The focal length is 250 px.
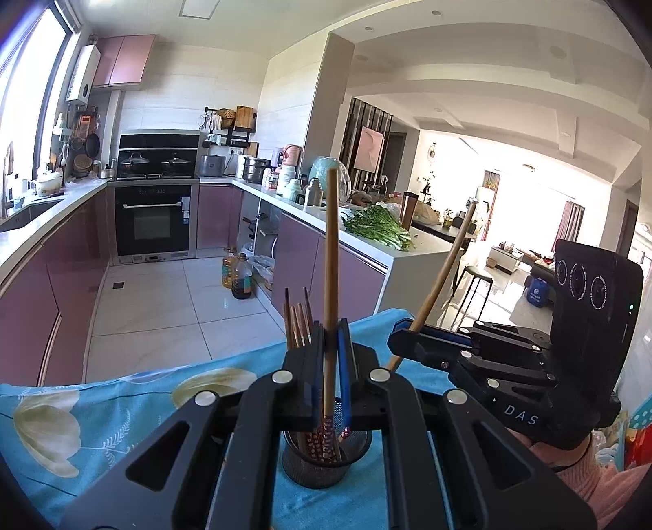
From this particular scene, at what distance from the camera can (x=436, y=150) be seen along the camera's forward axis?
14.691ft

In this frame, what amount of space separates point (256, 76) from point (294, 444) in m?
3.22

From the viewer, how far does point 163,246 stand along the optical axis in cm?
199.3

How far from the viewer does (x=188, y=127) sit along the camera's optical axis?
2090 millimetres

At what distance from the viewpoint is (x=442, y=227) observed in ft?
7.84

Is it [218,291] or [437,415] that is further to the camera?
[218,291]

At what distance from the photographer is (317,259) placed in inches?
46.17

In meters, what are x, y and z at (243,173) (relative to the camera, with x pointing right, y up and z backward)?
(-0.746, 0.785, -2.024)

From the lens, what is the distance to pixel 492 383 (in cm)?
9.4

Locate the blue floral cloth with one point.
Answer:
[102,407]

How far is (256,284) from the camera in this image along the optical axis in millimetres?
1879

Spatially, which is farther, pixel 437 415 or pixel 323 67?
pixel 323 67

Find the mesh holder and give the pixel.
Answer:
(326, 456)

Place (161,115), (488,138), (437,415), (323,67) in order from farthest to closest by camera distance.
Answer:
(488,138), (161,115), (323,67), (437,415)

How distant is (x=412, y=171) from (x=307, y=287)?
13.259ft

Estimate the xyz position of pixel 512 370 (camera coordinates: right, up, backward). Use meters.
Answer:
(0.102, -0.060, -0.102)

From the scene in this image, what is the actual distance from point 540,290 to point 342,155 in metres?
3.67

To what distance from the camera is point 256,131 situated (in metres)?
2.48

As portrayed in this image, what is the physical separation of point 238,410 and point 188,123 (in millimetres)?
2916
